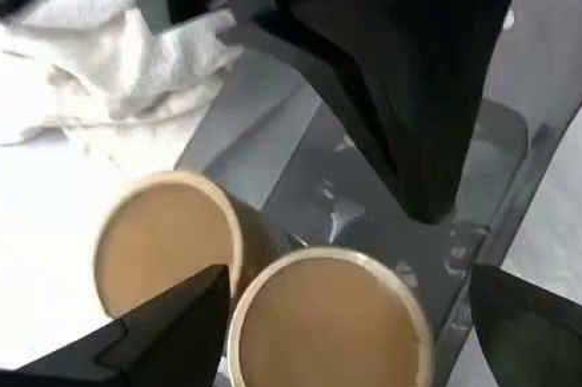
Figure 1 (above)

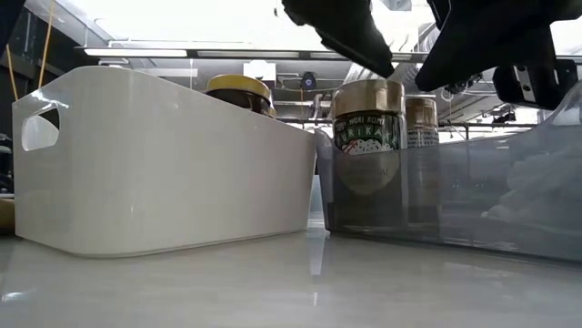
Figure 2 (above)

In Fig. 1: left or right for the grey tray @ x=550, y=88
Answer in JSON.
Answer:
{"answer": "right"}
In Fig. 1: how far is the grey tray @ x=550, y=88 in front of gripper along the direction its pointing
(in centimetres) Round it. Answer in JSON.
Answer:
{"answer_cm": 15}
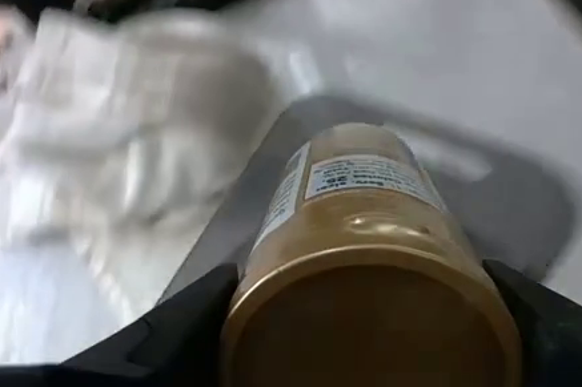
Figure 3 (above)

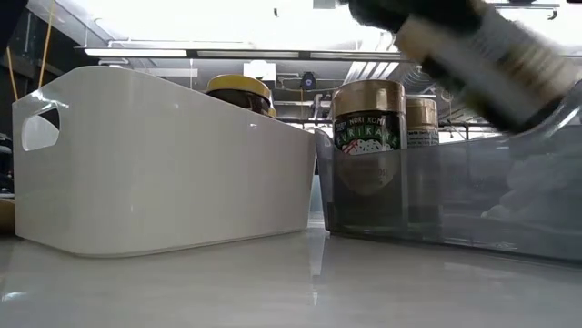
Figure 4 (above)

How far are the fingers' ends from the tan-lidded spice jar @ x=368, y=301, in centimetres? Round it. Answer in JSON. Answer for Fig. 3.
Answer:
{"answer_cm": 4}
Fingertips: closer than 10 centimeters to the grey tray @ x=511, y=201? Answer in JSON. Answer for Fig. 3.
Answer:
{"answer": false}
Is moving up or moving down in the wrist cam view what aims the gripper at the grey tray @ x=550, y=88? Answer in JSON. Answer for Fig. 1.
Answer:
{"answer": "up"}
